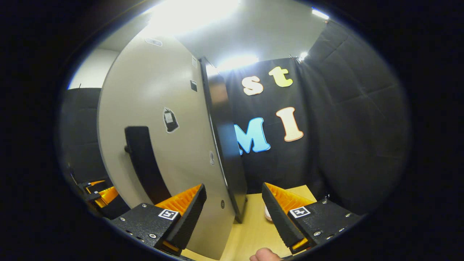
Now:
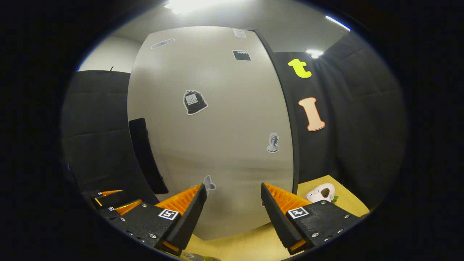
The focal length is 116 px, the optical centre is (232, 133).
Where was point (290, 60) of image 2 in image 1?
[271, 69]
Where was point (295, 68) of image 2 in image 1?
[275, 77]
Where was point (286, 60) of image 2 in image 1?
[267, 69]
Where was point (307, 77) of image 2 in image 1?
[288, 86]
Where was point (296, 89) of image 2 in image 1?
[274, 100]
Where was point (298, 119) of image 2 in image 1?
[274, 130]
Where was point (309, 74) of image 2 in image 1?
[289, 82]
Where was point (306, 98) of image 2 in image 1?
[284, 108]
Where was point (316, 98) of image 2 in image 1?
[294, 108]
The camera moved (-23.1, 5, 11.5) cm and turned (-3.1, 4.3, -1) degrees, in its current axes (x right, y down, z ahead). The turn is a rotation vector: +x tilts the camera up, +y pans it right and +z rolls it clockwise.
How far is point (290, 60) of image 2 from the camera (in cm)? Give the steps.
Match in image 1: (271, 69)
Lens distortion: too large to triangulate
Depth by eye ≈ 80.2 cm
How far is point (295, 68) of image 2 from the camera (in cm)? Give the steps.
Match in image 1: (275, 77)
Lens distortion: too large to triangulate
Depth by eye ≈ 79.1 cm
